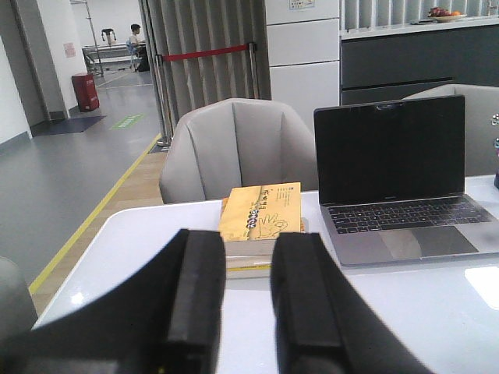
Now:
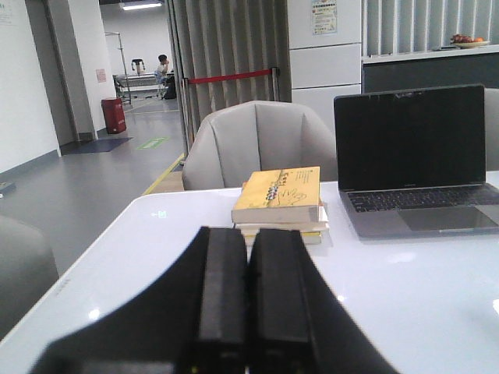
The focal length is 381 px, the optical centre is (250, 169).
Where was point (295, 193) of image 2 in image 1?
[276, 220]
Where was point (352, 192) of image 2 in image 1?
[332, 206]
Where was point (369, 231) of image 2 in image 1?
[350, 258]
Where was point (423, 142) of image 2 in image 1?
[404, 155]
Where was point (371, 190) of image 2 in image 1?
[352, 204]
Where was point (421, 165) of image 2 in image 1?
[401, 178]
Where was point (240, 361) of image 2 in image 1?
on the gripper
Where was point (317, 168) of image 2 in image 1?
[298, 184]
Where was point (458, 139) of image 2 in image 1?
[438, 151]
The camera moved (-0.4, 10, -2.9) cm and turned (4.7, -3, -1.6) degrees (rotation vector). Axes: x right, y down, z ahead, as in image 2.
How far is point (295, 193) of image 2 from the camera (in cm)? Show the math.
Match in image 1: (276, 220)
Lens distortion: small
Corrected for the turn = (276, 220) rotated by (-4.7, 3, 1.6) degrees = (295, 254)
Disparity in y = 254 - 193 = 61 px
Pixels from centre = 254 - 169 = 85 px
Depth = (focal length · move down - pixels from centre · move ahead) / disparity = (381 · 10 - 85 · (-2.9)) / 61 = (3810 - (-246.5)) / 61 = 4056.5 / 61 = 66.5 cm
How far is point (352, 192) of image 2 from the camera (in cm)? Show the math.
Match in image 1: (332, 206)
Lens distortion: small
Corrected for the turn = (332, 206) rotated by (-4.7, 3, 1.6) degrees = (353, 241)
Disparity in y = 241 - 192 = 49 px
Pixels from centre = 241 - 169 = 72 px
Depth = (focal length · move down - pixels from centre · move ahead) / disparity = (381 · 10 - 72 · (-2.9)) / 49 = (3810 - (-208.8)) / 49 = 4018.8 / 49 = 82.0 cm
